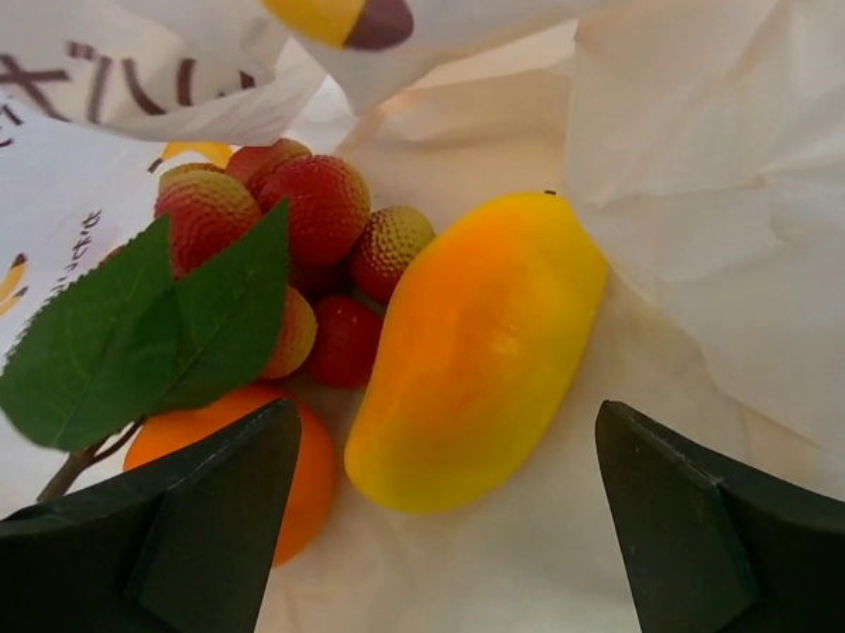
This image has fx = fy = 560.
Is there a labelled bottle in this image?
no
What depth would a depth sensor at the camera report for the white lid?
white lid not visible
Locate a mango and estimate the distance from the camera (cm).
(x=478, y=346), 16.4 centimeters
